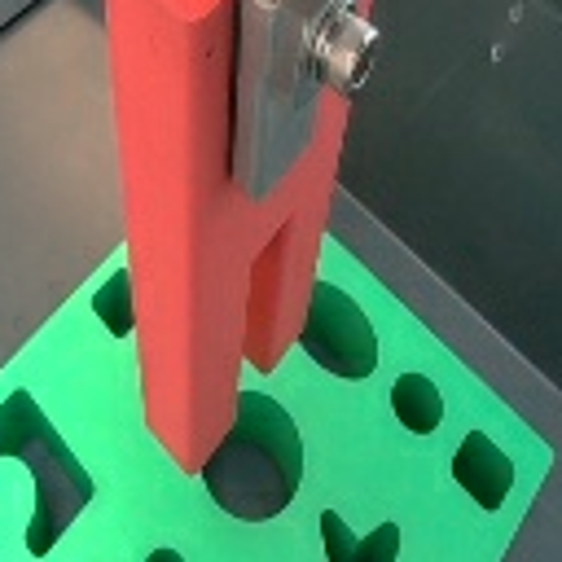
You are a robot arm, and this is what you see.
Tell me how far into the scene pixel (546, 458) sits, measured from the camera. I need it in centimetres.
36.9 centimetres.
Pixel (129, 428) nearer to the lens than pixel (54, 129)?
Yes.
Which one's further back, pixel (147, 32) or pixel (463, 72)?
Pixel (463, 72).
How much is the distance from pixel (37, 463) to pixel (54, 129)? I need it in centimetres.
19.4 centimetres.
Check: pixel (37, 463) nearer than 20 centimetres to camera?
No.
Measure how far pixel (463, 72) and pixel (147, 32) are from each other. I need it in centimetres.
33.0 centimetres.
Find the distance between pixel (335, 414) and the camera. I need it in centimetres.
36.2 centimetres.
